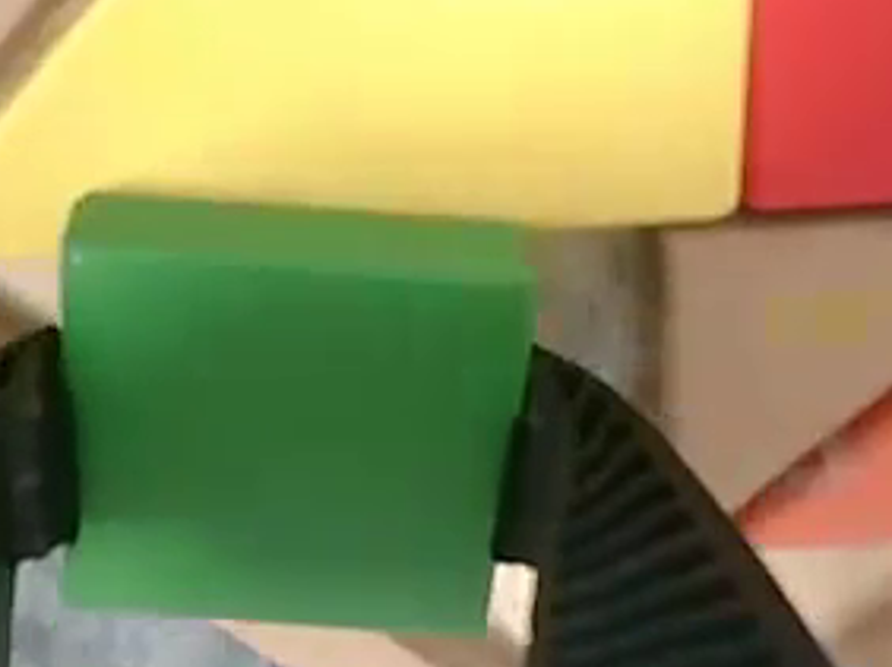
**Should the operator aim the camera further left or right to push the green square out of the frame sooner?
(A) right
(B) left**
A

**Swinging the camera right or left: which one points it more at the green square?
(A) right
(B) left**
B

